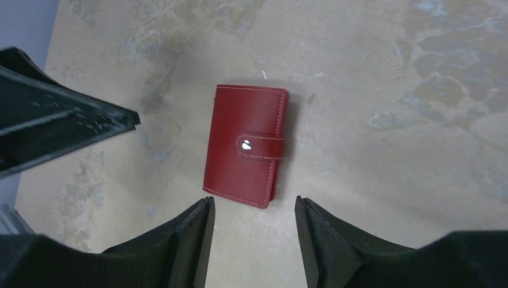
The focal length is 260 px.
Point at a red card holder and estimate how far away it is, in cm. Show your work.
Pixel: (245, 142)
Edge pixels: (238, 201), (254, 86)
Span in the image = √((254 − 238)² + (201 − 86)²) = 116 px
Real span ≈ 10.4 cm
Distance = focal length × real span / span in the image = 260 × 10.4 / 116 = 23.3 cm
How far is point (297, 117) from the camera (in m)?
0.23
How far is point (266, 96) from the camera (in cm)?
22.4
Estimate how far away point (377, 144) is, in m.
0.20
